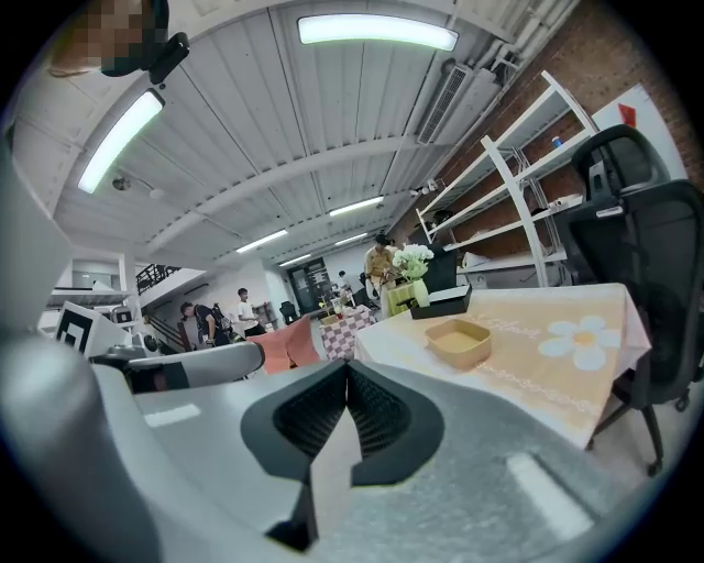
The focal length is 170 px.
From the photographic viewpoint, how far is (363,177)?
3.019 m

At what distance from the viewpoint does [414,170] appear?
3.227 m

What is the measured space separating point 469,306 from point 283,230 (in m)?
3.413

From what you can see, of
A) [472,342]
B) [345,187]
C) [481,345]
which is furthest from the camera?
[345,187]

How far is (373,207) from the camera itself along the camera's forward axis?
4.406 meters

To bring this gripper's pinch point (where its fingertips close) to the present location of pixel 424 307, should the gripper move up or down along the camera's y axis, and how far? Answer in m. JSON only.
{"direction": "down", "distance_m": 0.068}

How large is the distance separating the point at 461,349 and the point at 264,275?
5.219 meters

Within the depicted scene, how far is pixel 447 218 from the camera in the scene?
2665 mm

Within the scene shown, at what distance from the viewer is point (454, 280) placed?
1460 mm

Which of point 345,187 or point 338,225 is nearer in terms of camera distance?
point 345,187

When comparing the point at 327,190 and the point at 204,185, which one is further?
the point at 327,190

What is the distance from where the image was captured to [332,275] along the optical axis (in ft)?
17.222

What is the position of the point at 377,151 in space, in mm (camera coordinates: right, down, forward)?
(442, -1868, 2103)

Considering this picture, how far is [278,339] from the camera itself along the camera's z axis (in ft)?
4.592

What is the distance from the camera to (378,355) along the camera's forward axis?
1.554 ft

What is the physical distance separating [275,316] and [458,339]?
17.524 feet

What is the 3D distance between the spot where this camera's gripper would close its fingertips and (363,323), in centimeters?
177.0

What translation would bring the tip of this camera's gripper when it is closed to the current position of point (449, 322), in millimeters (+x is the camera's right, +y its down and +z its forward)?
(291, 76, 309)

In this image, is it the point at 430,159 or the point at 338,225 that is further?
the point at 338,225

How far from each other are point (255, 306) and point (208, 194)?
3.581 m

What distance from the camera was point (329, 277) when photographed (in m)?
5.187

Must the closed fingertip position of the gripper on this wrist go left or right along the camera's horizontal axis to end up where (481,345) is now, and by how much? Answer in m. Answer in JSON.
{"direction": "right", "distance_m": 0.266}

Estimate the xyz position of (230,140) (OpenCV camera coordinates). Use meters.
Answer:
(-1.301, -1.518, 1.291)

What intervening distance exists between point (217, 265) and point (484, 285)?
595.3 centimetres

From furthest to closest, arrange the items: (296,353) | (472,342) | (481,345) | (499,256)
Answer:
(499,256) > (296,353) > (472,342) > (481,345)

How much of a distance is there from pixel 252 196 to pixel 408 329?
9.792 ft

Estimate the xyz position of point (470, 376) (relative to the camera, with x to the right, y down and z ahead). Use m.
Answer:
(0.225, 0.184, 0.239)
